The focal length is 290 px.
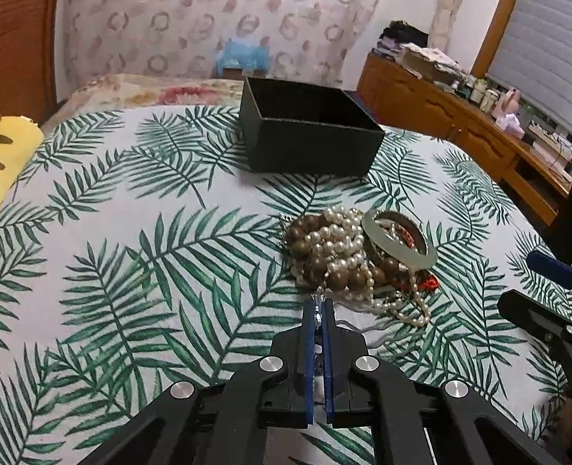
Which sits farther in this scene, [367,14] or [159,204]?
[367,14]

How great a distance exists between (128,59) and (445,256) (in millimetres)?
2213

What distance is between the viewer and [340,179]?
287 millimetres

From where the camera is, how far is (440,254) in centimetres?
23.6

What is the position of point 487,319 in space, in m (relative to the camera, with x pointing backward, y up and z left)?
(-0.191, -0.075, -0.170)

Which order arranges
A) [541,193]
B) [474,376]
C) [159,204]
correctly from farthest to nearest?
[541,193] → [159,204] → [474,376]

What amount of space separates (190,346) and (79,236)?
0.406 feet

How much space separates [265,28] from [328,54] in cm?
52.8

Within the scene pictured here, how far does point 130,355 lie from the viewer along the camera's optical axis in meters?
0.131

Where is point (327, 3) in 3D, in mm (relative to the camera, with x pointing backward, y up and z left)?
(-1572, 1674, -241)

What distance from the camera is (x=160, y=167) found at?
0.810 ft

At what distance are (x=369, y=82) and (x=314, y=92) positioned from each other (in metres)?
2.048

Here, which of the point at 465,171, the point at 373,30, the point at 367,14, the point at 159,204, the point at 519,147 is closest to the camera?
the point at 159,204

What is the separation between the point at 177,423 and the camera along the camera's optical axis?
0.055 metres

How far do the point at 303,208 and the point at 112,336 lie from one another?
17.7cm

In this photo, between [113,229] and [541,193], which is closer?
[113,229]

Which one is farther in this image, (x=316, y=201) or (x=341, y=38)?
(x=341, y=38)

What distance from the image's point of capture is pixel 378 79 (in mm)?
1884

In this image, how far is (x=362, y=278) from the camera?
17.8cm

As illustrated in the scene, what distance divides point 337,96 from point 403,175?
0.437ft

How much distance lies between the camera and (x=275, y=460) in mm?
107

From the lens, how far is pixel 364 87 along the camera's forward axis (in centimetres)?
206.3

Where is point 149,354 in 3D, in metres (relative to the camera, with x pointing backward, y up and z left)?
(-0.134, -0.066, 0.077)
